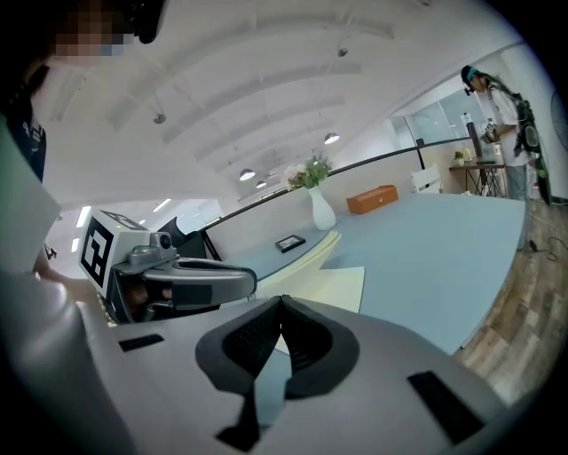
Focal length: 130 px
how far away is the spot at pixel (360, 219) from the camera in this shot 21.4 in
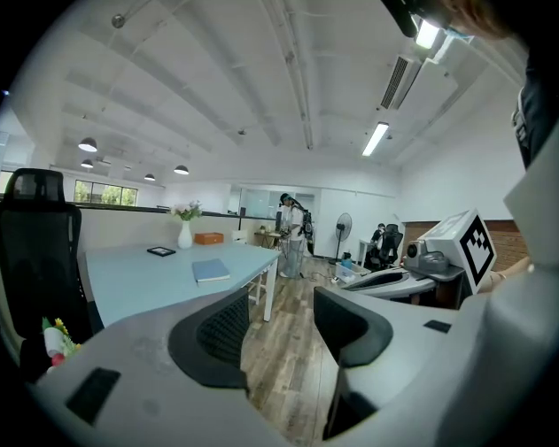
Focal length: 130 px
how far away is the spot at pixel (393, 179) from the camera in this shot 127.2 in
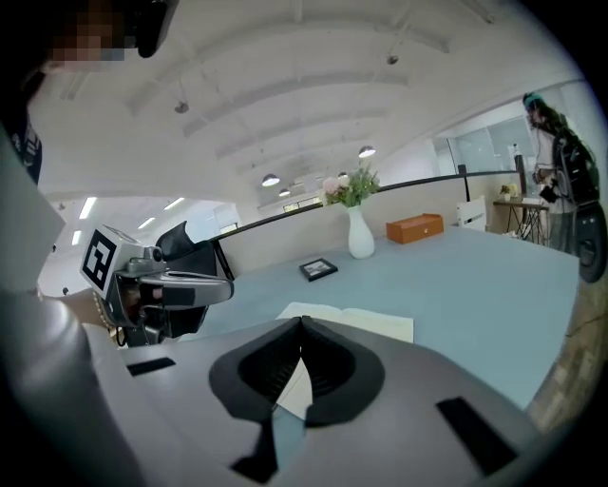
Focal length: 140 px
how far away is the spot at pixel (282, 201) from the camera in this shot 230.3 in
